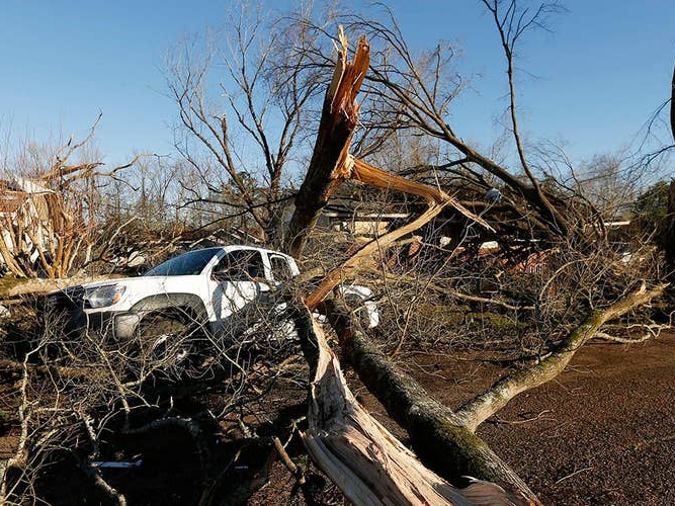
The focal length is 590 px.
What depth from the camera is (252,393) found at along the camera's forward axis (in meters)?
5.45

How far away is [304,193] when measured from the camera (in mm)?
6922

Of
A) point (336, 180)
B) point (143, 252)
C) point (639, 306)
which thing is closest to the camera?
point (336, 180)

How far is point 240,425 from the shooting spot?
4548mm

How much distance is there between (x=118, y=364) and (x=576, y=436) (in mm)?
3955

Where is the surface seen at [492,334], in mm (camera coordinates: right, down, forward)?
(2018, 1061, 7662)

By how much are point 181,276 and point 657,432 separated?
5.03 m

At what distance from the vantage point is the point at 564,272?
795cm

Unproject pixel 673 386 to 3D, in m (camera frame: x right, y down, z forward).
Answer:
(3.79, 1.50, 6.63)

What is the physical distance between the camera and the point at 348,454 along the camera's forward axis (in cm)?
278

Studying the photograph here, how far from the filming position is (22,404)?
14.1ft

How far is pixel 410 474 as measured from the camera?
2625 mm

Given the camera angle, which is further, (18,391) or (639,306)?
(639,306)

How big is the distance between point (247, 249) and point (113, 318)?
1.90 m

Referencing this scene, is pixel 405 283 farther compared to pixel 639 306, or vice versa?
pixel 639 306

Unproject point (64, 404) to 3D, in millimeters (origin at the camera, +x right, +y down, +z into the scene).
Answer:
(-2261, 1252, 4869)

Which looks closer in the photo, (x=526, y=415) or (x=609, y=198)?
(x=526, y=415)

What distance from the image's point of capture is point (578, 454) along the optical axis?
15.0 feet

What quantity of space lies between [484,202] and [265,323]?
5.89 m

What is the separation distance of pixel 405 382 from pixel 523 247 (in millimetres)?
7432

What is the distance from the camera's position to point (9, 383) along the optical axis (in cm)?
591

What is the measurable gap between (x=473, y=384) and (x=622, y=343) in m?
3.29

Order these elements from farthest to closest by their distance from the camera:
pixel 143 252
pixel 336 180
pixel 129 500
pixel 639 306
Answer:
1. pixel 143 252
2. pixel 639 306
3. pixel 336 180
4. pixel 129 500
